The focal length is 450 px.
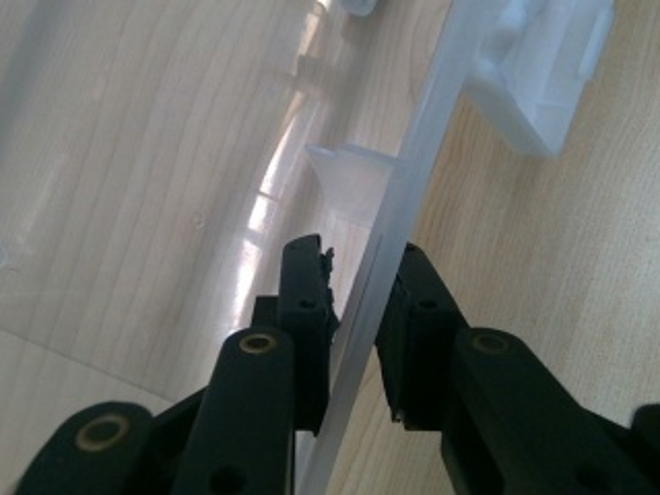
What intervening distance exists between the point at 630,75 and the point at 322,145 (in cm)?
12.1

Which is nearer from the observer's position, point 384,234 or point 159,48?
point 384,234

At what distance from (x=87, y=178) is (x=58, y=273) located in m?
0.04

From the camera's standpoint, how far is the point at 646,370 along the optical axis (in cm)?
16.9

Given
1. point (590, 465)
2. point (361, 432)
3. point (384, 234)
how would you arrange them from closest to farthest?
point (590, 465) < point (384, 234) < point (361, 432)

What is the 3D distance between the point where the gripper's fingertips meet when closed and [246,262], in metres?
0.07

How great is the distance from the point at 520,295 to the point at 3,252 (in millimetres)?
211

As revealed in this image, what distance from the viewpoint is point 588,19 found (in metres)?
0.12

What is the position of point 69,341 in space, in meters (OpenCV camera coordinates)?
(-0.107, 0.039, 0.177)

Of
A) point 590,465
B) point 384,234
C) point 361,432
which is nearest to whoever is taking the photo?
point 590,465

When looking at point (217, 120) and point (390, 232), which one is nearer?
point (390, 232)

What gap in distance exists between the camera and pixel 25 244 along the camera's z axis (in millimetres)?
181

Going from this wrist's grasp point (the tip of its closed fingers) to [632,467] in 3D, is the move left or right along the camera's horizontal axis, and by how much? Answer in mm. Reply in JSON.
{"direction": "right", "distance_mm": 30}

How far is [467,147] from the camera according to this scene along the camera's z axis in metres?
0.18

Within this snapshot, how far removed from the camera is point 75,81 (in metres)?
0.19

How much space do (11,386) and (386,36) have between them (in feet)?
0.69

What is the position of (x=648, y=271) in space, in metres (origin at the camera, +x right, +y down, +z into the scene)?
(0.118, 0.009, 0.173)

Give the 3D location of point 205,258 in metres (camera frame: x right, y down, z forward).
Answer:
(-0.051, 0.005, 0.178)

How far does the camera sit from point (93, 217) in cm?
18.1

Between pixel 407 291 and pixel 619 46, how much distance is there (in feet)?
0.54

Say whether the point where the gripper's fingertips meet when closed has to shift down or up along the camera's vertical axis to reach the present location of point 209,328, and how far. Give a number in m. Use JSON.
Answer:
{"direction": "down", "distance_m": 0.025}

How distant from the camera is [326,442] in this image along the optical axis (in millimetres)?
83

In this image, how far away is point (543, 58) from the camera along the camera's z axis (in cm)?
11.8

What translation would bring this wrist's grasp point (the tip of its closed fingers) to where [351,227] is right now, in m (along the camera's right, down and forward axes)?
(0.005, -0.015, 0.064)

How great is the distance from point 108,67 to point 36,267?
91 millimetres

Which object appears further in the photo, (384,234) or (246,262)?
(246,262)

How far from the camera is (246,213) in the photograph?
0.18 m
